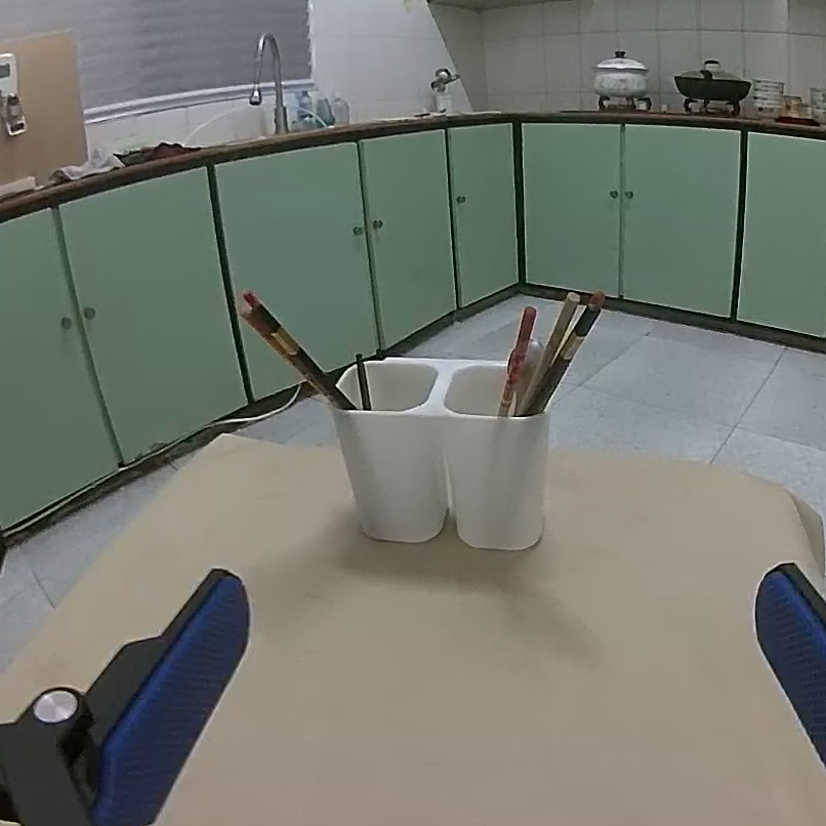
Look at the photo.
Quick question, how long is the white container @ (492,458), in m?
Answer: 0.135
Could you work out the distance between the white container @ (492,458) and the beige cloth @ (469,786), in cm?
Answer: 20.9
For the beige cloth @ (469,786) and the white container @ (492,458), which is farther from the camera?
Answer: white container
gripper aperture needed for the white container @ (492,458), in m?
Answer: 0.069
